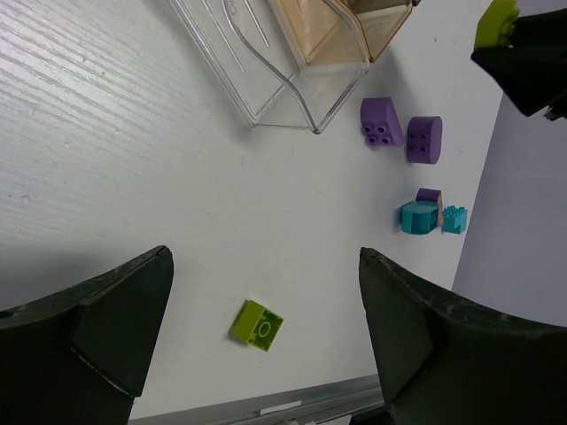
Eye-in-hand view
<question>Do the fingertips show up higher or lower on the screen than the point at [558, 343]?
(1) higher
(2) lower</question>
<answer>1</answer>
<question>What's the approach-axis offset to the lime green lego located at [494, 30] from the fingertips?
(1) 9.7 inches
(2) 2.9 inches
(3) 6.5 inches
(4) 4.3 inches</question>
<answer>1</answer>
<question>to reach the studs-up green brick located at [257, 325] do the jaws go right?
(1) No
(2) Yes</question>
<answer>1</answer>
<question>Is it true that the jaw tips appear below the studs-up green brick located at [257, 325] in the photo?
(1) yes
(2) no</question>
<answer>2</answer>
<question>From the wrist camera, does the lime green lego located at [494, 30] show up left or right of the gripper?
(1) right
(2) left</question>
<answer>1</answer>
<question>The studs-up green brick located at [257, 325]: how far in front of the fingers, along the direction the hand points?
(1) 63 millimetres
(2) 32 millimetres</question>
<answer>2</answer>
